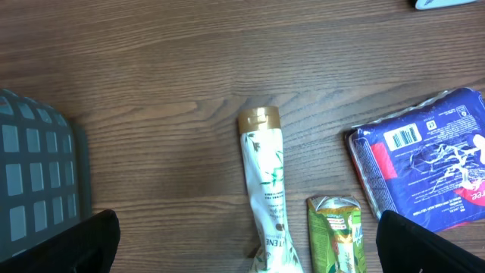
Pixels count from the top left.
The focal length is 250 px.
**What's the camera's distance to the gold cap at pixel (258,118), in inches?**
10.5 inches.

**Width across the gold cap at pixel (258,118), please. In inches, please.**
1.0 inches.

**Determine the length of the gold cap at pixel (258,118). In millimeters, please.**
46 millimeters.

